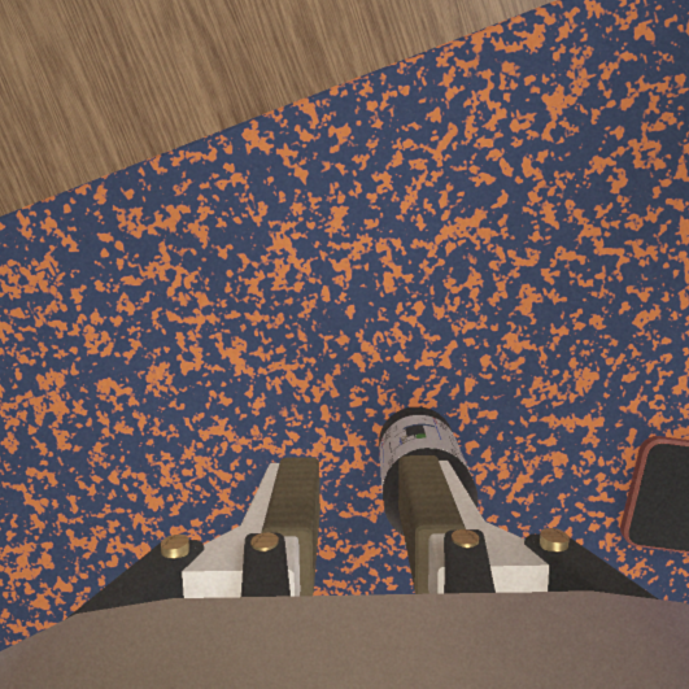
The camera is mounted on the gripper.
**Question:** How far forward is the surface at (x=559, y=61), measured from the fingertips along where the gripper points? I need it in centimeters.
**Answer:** About 19.3 centimeters.

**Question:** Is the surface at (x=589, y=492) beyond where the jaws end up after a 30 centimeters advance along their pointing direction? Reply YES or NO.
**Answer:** NO.

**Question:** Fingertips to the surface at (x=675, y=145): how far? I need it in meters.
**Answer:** About 0.280 meters.

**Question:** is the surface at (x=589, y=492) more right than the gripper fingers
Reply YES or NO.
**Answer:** YES.

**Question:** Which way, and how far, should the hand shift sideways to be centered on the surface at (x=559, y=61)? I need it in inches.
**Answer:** 4.4 inches to the right.

